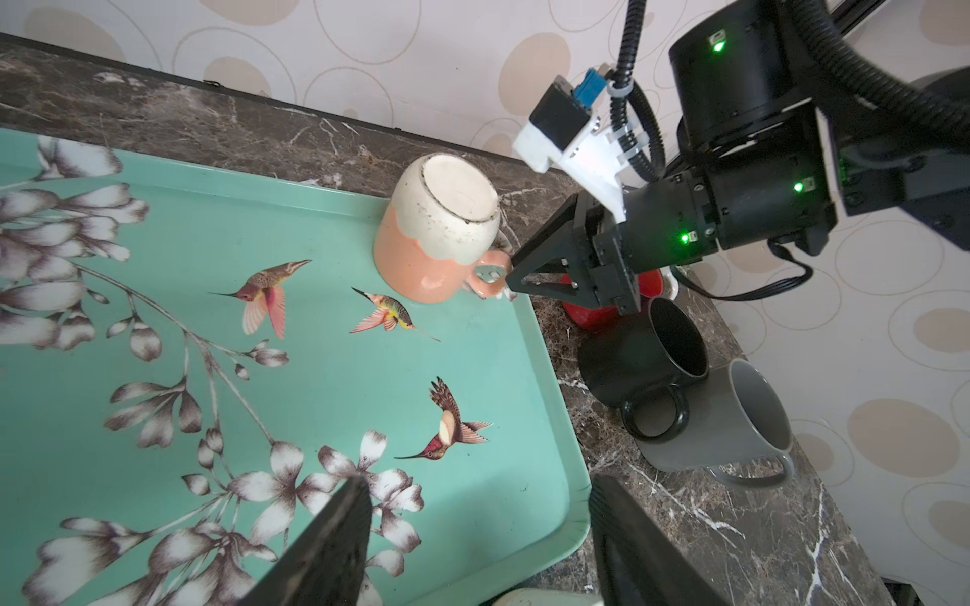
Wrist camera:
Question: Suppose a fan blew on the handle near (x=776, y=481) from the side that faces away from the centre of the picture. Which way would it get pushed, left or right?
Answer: left

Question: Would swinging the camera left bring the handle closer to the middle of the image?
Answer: no

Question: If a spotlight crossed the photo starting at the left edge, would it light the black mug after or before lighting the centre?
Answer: after

